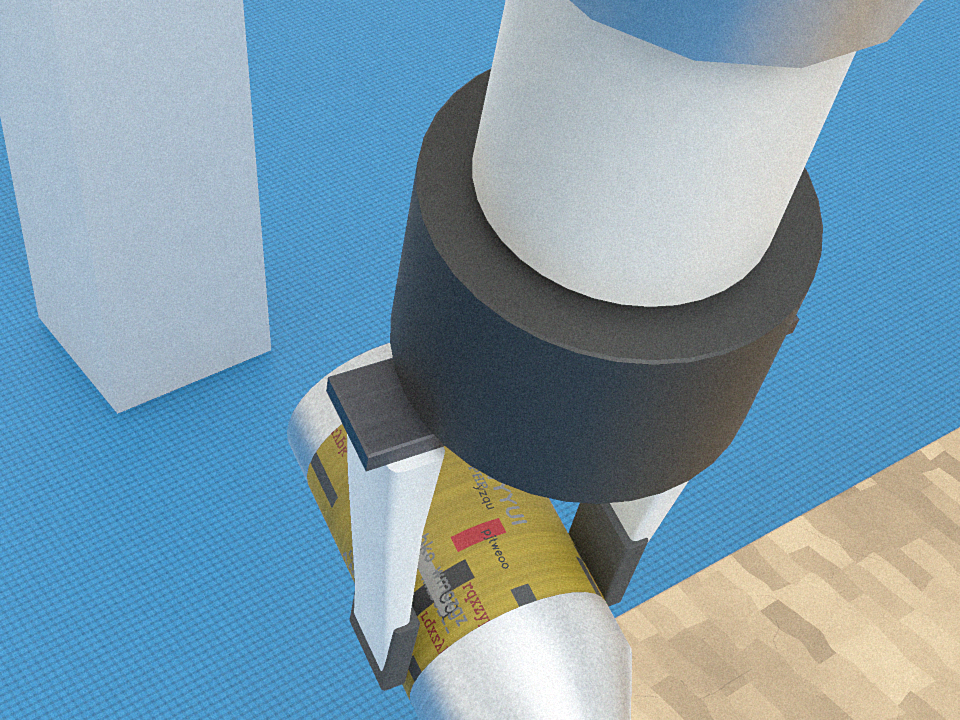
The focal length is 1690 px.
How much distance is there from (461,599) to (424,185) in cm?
14.6

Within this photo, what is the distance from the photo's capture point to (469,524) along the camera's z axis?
0.430m

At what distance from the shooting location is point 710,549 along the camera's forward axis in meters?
1.873

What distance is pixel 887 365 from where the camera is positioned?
212.2 cm

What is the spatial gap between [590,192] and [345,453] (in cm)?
19.0

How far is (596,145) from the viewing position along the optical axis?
26.6cm

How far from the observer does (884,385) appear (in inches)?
82.38

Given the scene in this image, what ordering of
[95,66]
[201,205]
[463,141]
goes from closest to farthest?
[463,141] < [95,66] < [201,205]

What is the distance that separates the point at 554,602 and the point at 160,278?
5.196 ft

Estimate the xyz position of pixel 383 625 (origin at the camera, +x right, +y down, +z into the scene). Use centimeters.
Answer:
(-2.3, 6.3, 40.2)

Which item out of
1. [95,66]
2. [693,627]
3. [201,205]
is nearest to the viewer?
[693,627]

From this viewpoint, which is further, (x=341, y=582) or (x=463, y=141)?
(x=341, y=582)

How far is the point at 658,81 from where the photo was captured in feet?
0.826

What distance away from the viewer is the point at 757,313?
0.988 ft

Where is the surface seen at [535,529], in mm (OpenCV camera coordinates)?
(14, 44, 435)

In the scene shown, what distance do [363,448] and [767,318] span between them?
0.083 m

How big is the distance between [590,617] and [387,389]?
0.114 m

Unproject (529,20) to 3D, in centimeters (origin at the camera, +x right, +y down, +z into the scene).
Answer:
(0.8, -5.3, 26.3)

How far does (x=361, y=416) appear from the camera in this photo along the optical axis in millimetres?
334

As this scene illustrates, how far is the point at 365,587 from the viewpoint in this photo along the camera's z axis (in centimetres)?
40.7

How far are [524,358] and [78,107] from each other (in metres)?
1.545

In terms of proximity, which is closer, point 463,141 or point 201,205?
point 463,141

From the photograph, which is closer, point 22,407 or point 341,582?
point 341,582
